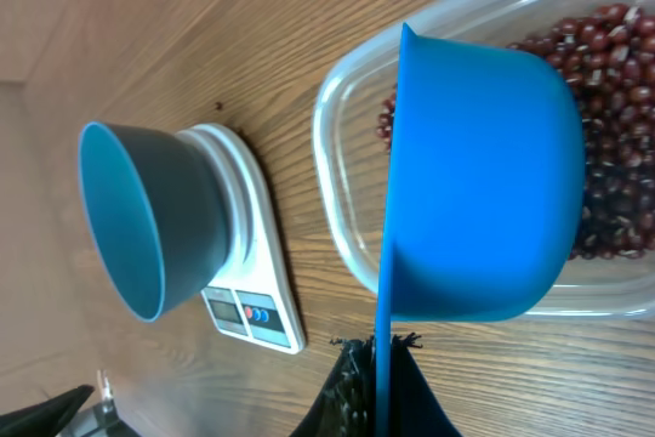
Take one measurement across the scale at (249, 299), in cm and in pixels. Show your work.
Real size ≈ 21.9 cm
Opposite edges: (205, 124), (260, 345)
Size in the image = √((260 − 205)² + (345 − 124)²) = 228 px
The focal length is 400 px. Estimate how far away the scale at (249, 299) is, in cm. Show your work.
Depth = focal length × real size / size in the image = 400 × 21.9 / 228 = 38.4 cm
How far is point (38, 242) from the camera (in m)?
0.891
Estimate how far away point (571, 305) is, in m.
0.203
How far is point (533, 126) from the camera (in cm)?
10.2
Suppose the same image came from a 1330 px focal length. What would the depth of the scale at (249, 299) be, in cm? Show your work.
Depth = focal length × real size / size in the image = 1330 × 21.9 / 228 = 127.7 cm
